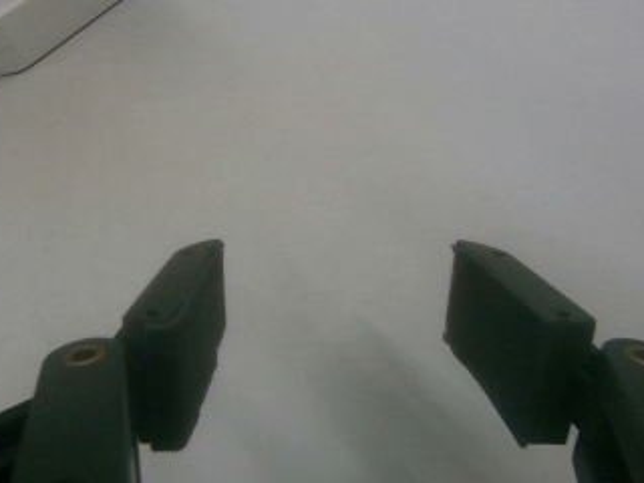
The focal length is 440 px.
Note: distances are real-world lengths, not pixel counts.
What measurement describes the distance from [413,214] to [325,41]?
0.120 m

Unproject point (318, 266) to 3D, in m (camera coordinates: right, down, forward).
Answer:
(-0.001, 0.009, 0.158)

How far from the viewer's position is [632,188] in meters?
0.175

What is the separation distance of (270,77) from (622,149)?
159mm

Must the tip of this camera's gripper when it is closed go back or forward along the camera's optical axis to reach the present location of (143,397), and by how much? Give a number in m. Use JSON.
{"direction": "back", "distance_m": 0.045}

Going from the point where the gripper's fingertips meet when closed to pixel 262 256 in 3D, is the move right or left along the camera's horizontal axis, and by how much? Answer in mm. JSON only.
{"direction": "left", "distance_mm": 25}

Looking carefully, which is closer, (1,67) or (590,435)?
(590,435)

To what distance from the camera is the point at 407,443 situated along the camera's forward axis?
0.415ft

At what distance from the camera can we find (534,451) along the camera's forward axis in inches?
4.92

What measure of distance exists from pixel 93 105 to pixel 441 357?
196mm

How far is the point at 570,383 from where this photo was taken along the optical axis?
0.073m

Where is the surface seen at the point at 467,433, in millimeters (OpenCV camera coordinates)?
(42, 55, 128)

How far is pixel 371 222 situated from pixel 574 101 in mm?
115

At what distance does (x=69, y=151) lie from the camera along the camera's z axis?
0.634 ft

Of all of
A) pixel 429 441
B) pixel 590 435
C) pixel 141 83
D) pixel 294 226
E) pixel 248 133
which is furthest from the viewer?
pixel 141 83

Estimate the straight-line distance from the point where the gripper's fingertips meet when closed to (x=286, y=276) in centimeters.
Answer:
4.6

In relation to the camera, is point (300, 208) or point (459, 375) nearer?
point (459, 375)

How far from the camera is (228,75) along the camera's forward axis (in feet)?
0.722

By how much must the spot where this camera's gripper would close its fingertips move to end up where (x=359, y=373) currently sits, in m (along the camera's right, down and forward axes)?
(0.009, 0.033, 0.025)

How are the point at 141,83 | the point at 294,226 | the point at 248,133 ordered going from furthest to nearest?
1. the point at 141,83
2. the point at 248,133
3. the point at 294,226

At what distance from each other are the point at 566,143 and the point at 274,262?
0.132 meters

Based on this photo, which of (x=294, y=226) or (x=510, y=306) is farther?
(x=294, y=226)

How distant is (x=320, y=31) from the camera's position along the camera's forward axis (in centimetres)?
23.8

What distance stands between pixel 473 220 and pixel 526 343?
98mm

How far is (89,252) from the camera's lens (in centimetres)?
16.3

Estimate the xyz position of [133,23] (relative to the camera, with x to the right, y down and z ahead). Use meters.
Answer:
(-0.111, -0.129, 0.251)

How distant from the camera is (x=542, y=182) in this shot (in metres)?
0.178
